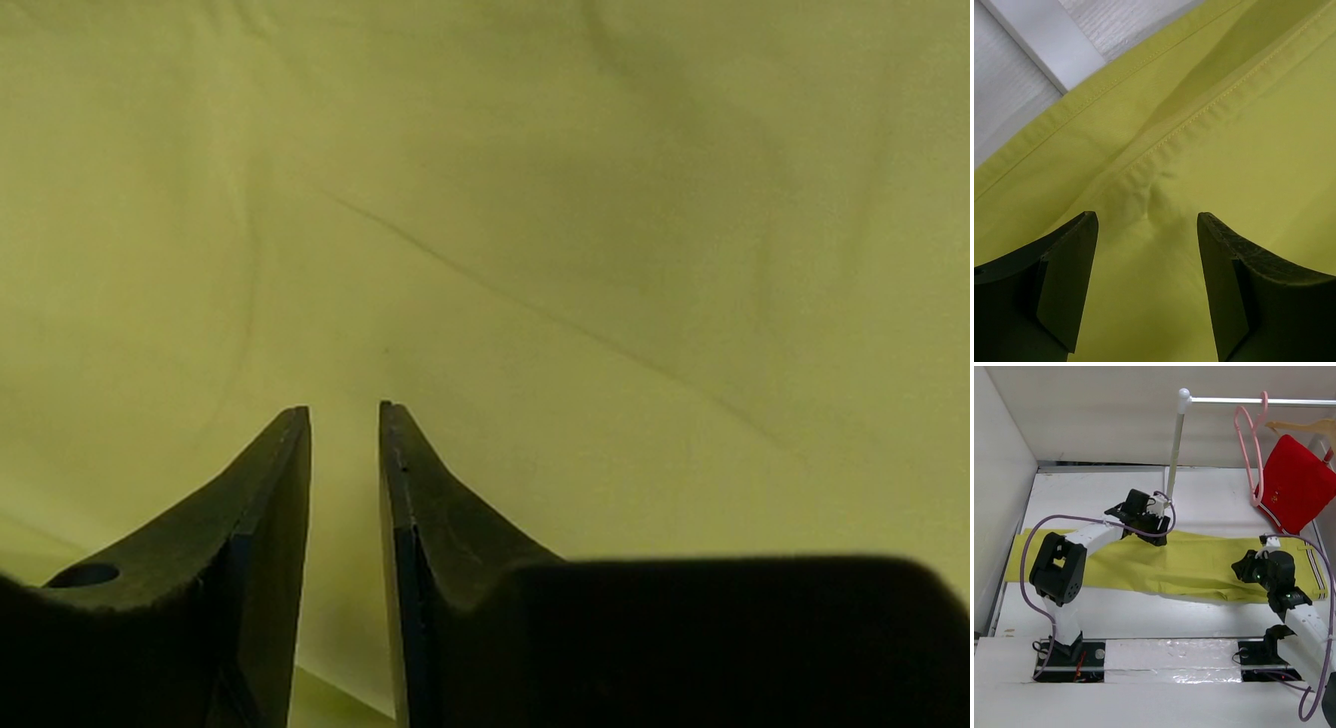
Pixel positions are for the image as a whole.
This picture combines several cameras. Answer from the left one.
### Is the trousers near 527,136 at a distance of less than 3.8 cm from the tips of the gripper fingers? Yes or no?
No.

